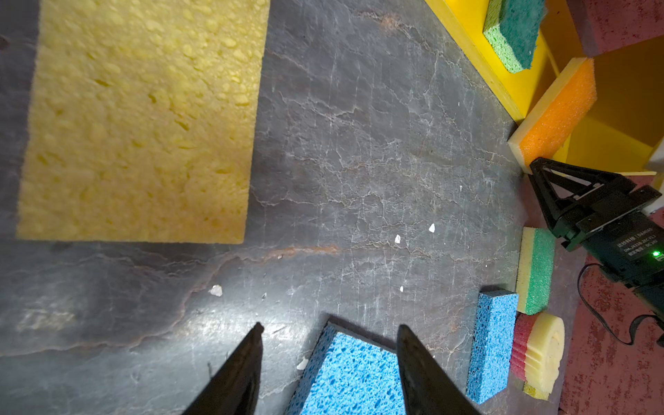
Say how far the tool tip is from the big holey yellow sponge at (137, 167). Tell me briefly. The big holey yellow sponge at (137, 167) is 10.1 centimeters away.
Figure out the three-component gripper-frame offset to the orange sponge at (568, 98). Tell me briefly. Estimate: 30.1 centimeters right, 6.9 centimeters up and 25.0 centimeters forward.
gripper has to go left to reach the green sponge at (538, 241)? no
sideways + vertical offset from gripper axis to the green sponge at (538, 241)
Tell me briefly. It's 30.4 centimeters right and 10.5 centimeters down.
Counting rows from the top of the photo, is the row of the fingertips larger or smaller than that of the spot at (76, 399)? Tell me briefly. The row number is smaller for the fingertips.
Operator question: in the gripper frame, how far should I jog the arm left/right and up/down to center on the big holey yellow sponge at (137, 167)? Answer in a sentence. It's 7.7 centimeters left and 5.8 centimeters up in the gripper's frame.
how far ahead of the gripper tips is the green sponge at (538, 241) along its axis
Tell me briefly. Still 21.4 centimeters.
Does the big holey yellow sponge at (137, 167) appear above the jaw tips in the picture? Yes.
